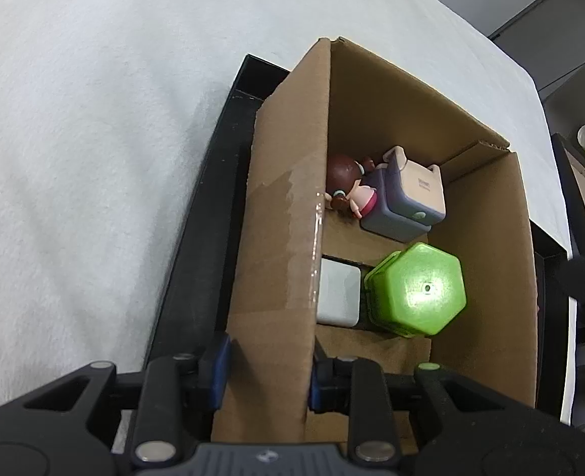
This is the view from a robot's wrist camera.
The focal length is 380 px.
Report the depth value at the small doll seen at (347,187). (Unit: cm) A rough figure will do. It's about 22 centimeters away.
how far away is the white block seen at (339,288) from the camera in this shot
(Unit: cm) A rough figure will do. 20 centimeters.
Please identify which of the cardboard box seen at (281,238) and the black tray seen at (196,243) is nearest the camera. The cardboard box is the nearer one.
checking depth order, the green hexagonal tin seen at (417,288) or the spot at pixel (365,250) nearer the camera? The green hexagonal tin seen at (417,288), it seems.
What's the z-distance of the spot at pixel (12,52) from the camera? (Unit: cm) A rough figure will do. Close to 18 centimeters.
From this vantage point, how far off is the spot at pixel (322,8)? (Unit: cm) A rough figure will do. 33 centimeters from the camera.
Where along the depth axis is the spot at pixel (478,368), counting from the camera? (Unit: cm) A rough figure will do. The spot at pixel (478,368) sits about 20 centimeters away.
